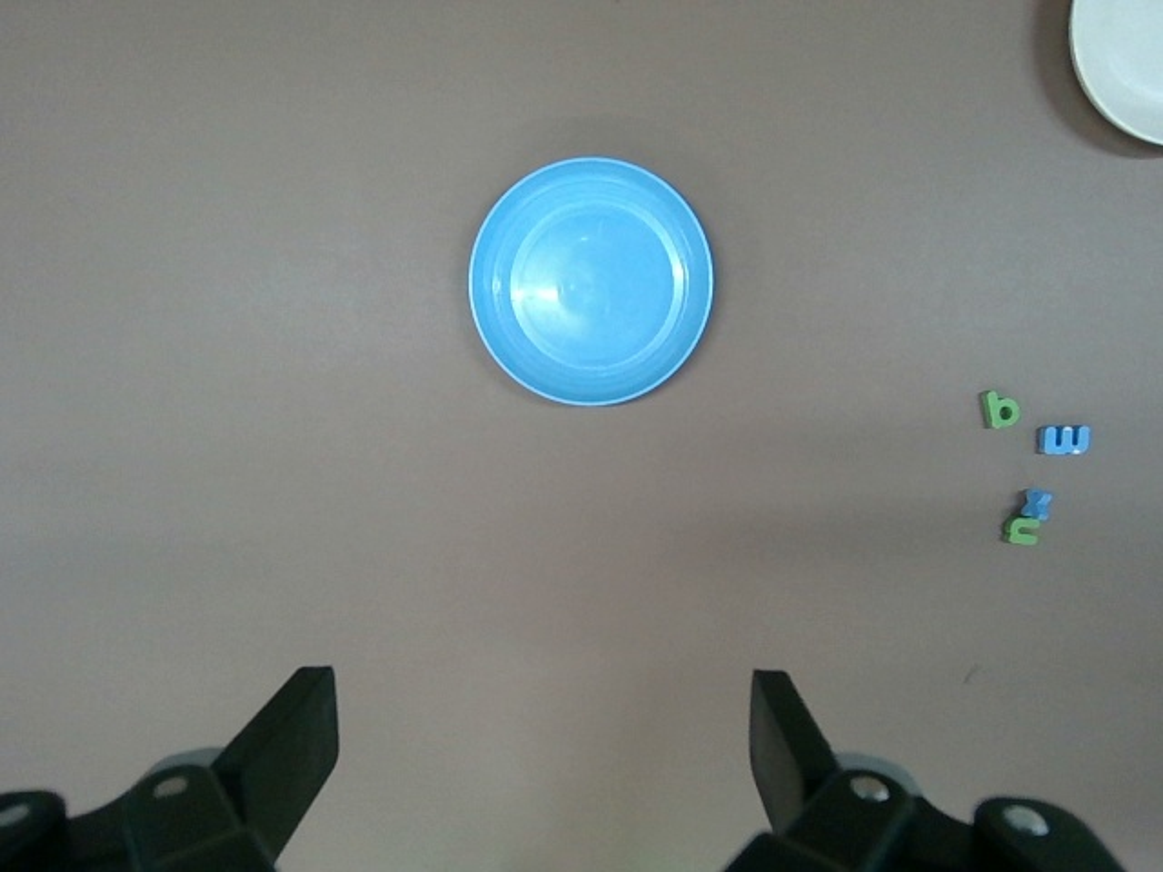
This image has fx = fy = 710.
Query: Do you know how wide the blue plate is?
Result: about 19.8 centimetres
Query: Give me the range from the camera to the blue plate.
Result: about 58.9 centimetres
